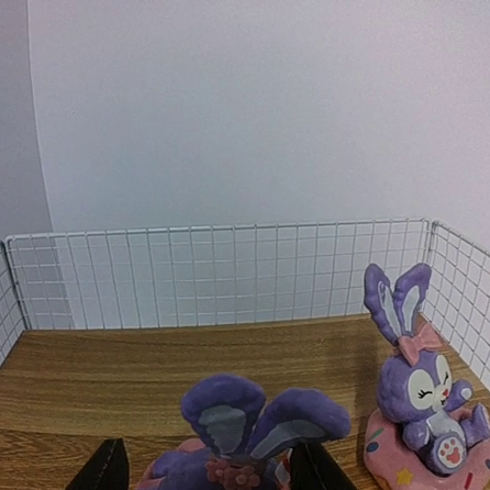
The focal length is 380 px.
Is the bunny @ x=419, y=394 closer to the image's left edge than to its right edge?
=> No.
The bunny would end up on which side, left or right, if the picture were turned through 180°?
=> Left.
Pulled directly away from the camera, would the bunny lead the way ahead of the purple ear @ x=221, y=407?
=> Yes.
